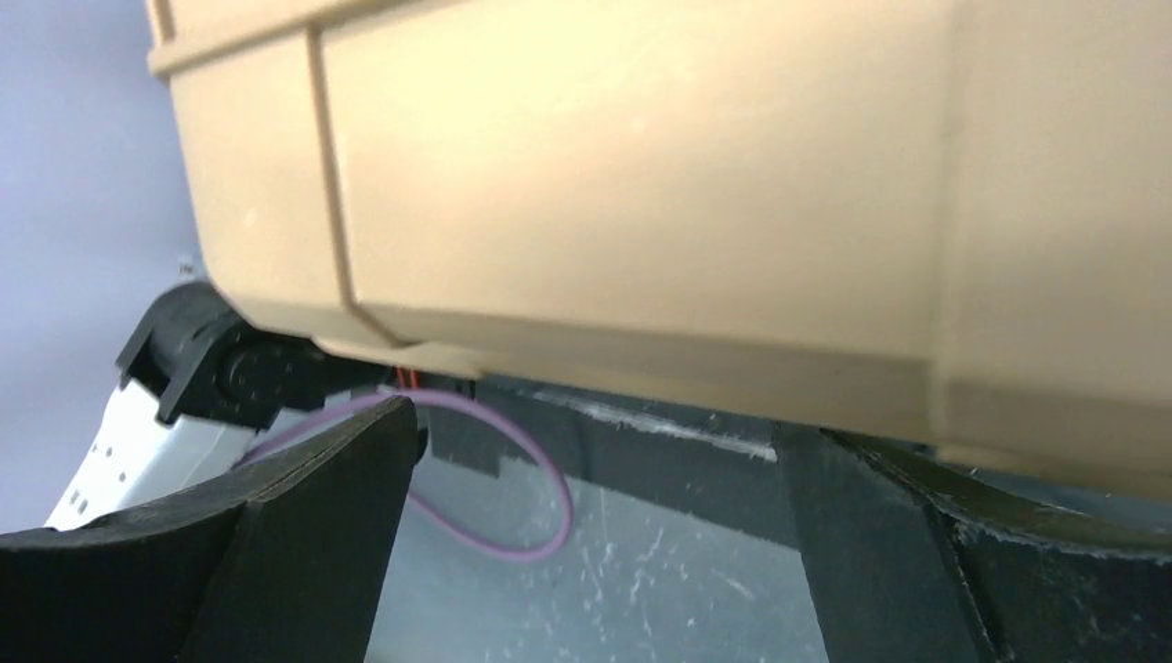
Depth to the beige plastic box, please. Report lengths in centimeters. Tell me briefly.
6.4 centimeters.
